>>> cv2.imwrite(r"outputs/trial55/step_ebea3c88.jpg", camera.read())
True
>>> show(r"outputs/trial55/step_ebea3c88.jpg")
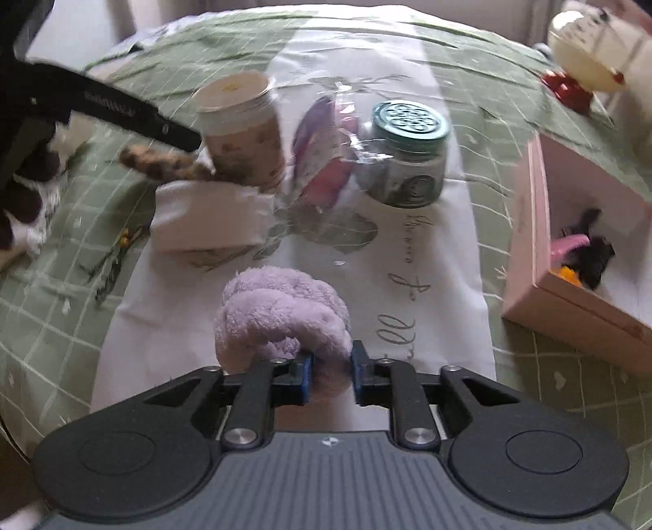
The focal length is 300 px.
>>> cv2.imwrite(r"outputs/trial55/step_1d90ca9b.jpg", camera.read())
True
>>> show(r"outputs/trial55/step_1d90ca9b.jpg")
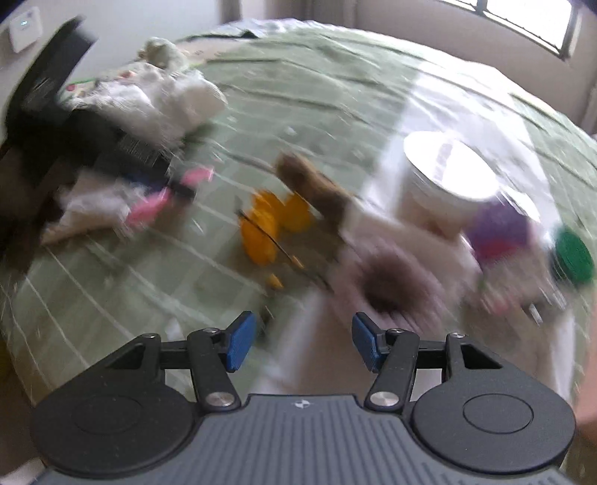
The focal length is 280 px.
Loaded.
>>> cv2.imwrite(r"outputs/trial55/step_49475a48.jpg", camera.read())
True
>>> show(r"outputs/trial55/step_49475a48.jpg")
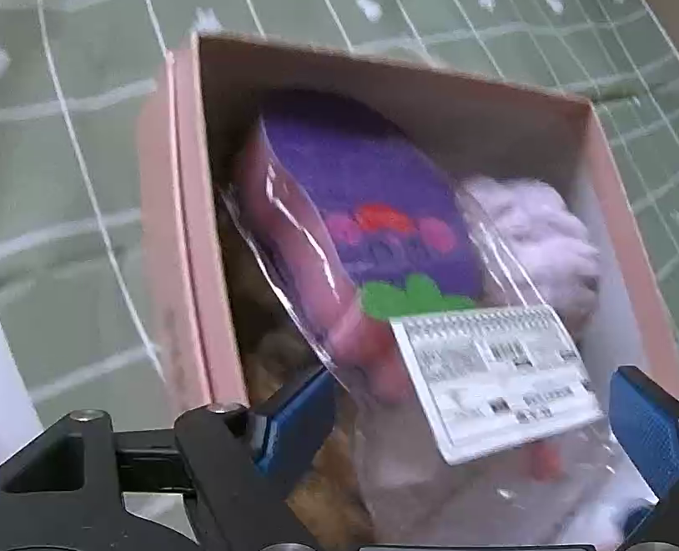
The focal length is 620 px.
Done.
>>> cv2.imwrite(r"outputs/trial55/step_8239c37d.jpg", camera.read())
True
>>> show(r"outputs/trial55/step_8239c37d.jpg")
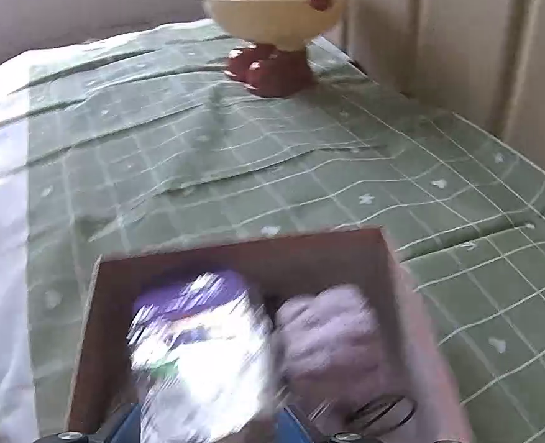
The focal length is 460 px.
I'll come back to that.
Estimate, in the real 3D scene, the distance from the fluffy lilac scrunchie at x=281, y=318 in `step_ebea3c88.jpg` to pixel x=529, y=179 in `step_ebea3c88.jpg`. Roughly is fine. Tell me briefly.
Roughly 10 inches in a straight line.
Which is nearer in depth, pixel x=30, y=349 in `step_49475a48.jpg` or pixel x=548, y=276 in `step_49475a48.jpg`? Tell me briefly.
Pixel x=30, y=349 in `step_49475a48.jpg` is the nearer one.
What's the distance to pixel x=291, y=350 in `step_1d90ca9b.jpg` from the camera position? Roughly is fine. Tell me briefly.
Approximately 8 inches.
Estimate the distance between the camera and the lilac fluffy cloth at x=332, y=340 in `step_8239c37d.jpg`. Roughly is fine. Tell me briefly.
It's about 9 inches away.
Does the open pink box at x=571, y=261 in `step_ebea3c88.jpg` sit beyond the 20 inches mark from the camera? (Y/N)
N
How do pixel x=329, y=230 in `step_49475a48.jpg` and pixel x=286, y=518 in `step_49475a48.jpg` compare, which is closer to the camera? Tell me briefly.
That would be pixel x=286, y=518 in `step_49475a48.jpg`.
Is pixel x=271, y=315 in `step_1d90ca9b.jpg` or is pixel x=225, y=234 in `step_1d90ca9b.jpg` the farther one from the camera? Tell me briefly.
Pixel x=225, y=234 in `step_1d90ca9b.jpg` is further.
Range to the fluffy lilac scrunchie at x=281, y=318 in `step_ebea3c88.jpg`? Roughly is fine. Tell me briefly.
That's 5 inches.
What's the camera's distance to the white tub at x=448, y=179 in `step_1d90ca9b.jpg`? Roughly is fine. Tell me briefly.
It's about 7 inches away.
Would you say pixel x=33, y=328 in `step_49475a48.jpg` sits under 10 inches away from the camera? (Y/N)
Y
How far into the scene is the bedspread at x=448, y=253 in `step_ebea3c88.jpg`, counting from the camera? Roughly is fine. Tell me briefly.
Maybe 10 inches.
